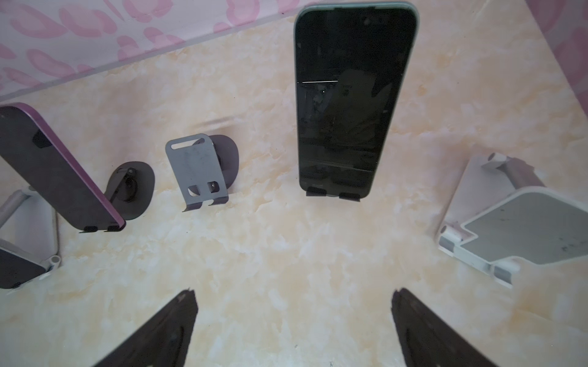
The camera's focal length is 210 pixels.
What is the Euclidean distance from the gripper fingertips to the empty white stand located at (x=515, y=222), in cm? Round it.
18 cm.

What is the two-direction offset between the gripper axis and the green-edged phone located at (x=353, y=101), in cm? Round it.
Right: 5 cm; up: 7 cm.

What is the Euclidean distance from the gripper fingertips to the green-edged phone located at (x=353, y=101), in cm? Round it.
13 cm.

